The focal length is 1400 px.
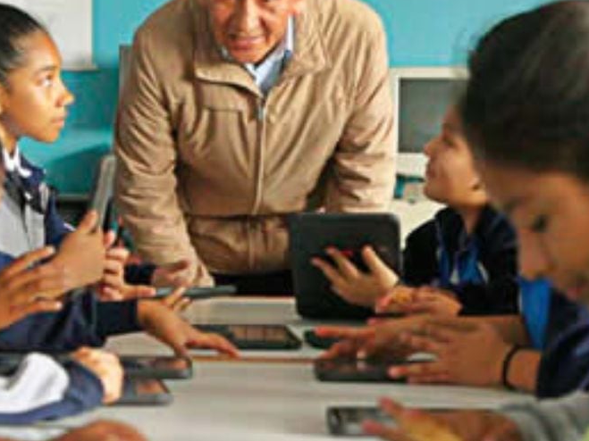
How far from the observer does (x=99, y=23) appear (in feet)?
13.4

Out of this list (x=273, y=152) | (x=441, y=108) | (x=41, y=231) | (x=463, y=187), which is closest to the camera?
(x=463, y=187)

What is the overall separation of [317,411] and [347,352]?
33cm

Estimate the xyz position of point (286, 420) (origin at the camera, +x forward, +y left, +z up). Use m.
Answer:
(1.39, 0.01, -0.20)

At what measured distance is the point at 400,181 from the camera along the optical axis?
3.94 metres

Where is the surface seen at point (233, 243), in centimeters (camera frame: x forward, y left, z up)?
(299, 13, -5)

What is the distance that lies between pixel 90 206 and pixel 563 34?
2810mm

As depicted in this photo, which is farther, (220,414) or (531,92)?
(220,414)

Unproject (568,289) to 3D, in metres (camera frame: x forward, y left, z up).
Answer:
(1.18, -0.23, -0.06)

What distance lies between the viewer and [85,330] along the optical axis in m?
1.91

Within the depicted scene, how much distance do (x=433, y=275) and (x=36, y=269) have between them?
3.16 ft

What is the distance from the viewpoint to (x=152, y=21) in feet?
9.87

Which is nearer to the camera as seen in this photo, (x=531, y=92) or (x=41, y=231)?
(x=531, y=92)

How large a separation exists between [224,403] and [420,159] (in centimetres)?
254

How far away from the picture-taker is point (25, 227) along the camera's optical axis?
2219mm

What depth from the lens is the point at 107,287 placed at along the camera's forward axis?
7.14ft

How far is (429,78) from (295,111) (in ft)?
3.87

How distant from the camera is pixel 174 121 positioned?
2.95 m

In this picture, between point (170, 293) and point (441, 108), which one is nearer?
point (170, 293)

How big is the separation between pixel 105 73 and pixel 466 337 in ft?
8.55

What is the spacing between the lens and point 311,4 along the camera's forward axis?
3.05 metres

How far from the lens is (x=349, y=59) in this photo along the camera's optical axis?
301cm

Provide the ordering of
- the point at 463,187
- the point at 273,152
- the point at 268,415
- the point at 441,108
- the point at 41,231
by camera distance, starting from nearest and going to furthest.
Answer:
the point at 268,415 → the point at 463,187 → the point at 41,231 → the point at 273,152 → the point at 441,108
